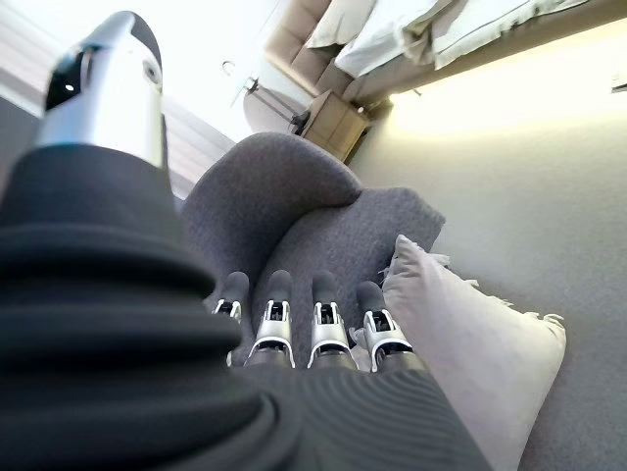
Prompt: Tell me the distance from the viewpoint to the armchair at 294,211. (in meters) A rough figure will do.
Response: 1.15m

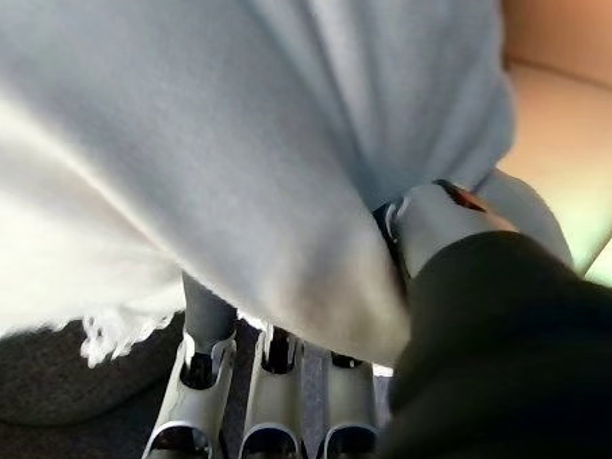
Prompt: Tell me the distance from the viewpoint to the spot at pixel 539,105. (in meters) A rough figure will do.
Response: 0.88m

